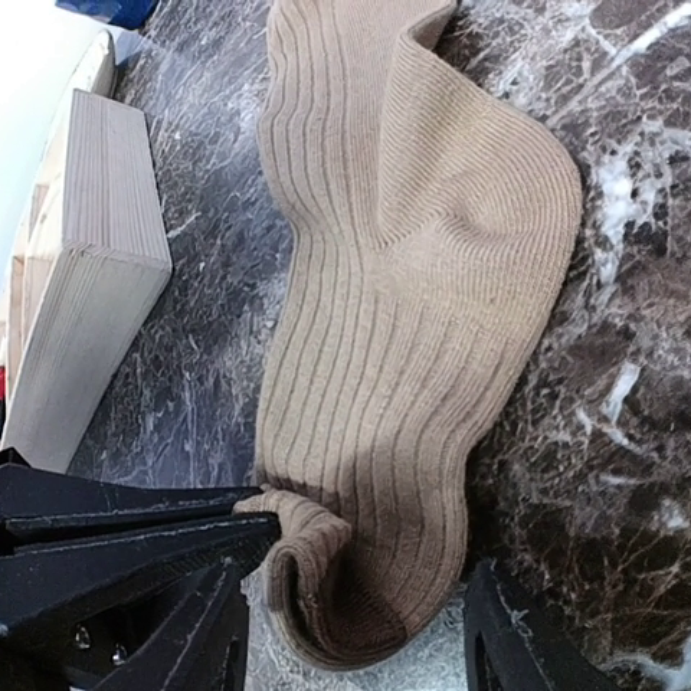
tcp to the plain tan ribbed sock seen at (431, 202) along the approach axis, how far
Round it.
Approximately 5 centimeters.
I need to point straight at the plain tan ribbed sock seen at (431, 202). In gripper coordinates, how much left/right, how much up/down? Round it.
2 centimeters right, 7 centimeters up.
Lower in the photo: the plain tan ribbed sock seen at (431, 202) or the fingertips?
The fingertips.
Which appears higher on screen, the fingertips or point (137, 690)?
The fingertips.
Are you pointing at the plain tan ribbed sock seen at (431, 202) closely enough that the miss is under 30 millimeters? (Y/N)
N.
